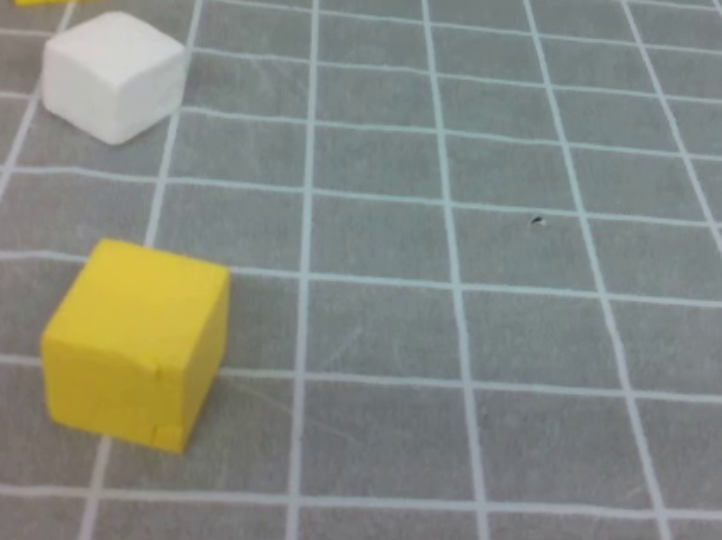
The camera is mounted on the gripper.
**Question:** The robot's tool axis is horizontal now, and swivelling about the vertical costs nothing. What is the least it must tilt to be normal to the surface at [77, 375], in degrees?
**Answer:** 0 degrees

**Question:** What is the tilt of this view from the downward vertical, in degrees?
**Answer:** 44 degrees

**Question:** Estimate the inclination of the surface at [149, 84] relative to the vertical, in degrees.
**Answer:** 1 degree

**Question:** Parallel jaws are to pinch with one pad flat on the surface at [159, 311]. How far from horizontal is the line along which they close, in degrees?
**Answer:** 89 degrees

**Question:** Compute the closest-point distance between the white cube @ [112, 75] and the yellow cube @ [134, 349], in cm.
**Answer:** 8 centimetres

